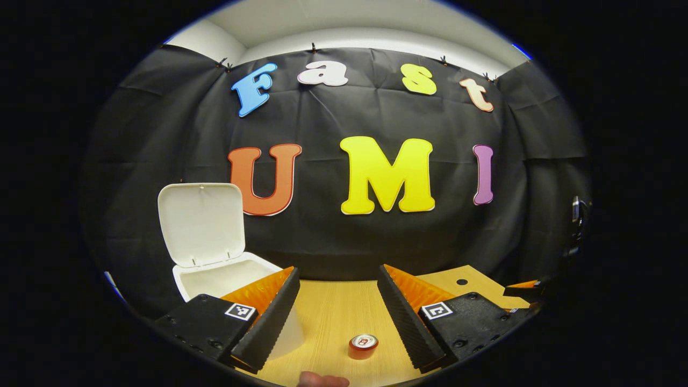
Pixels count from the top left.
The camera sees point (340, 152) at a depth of 56 cm.
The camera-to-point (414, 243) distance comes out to 57 cm.
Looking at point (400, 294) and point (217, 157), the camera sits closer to point (400, 294).
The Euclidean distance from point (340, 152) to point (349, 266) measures 47 cm.
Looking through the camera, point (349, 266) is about 59 cm away.
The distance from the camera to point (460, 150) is 55 cm.
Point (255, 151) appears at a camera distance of 56 cm.
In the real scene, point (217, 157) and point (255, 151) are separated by 19 cm, point to point.
